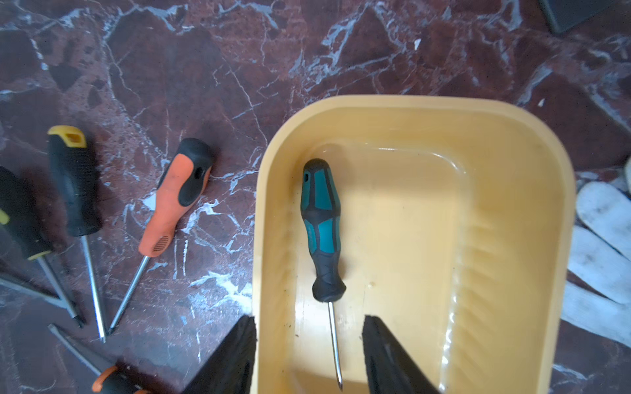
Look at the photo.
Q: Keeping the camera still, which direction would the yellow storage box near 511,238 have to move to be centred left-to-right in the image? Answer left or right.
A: Left.
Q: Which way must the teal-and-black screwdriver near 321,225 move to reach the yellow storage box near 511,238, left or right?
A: Right.
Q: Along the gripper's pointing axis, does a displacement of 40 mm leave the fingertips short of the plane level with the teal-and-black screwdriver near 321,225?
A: Yes.
